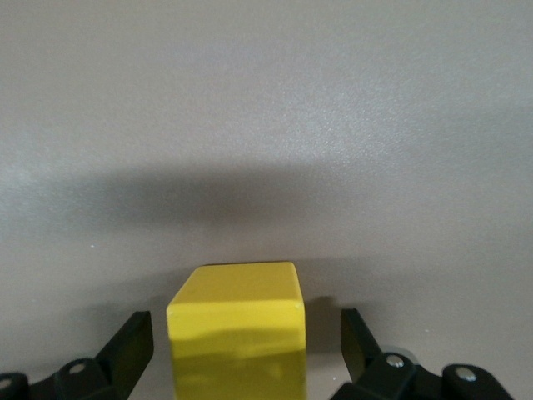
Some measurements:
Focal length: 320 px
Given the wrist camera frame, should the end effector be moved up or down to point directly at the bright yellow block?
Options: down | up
up
